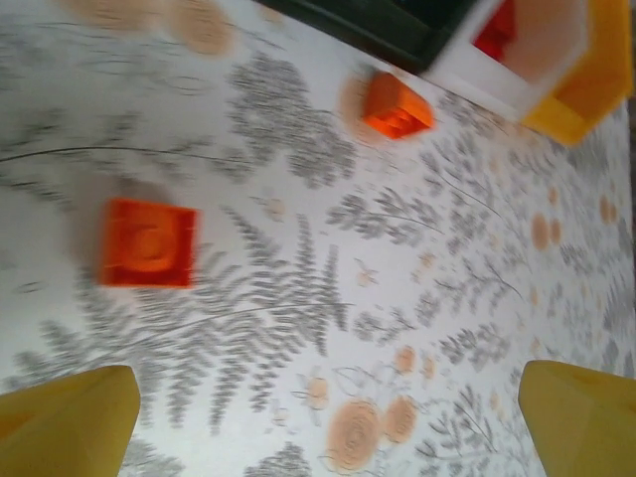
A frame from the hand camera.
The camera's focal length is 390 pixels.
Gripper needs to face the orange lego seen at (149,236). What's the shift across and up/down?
left 6.6 cm, up 1.0 cm
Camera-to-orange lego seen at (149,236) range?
roughly 14.4 cm
